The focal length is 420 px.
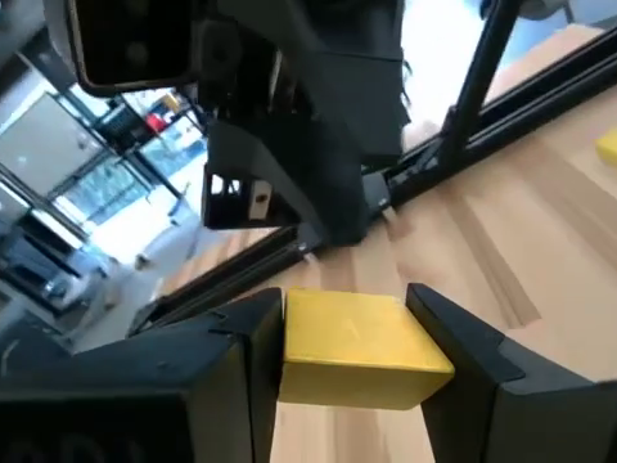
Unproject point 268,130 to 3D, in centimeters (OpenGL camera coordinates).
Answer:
(-1.5, 3.8, -15.5)

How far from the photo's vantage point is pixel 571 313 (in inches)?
10.65

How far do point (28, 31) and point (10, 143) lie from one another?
3.870 feet

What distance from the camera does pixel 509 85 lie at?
1.633ft

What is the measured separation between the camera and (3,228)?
3716 millimetres

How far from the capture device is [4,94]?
14.081 feet

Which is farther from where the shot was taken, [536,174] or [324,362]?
[536,174]

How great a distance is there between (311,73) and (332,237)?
0.149 ft

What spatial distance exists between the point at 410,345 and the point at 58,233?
5130 mm

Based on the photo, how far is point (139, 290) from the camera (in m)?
3.333

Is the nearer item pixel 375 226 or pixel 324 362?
pixel 324 362

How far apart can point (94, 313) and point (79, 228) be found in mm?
1492

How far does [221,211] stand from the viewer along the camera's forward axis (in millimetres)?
199

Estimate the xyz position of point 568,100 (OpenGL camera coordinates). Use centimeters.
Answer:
(26.0, 13.1, -41.7)

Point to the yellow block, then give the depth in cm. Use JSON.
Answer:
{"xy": [357, 346], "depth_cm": 7.6}

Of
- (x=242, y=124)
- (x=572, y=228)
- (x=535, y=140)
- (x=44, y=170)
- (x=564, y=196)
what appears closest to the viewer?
(x=242, y=124)

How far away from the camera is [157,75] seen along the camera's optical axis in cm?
16.6

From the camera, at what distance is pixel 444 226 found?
406mm
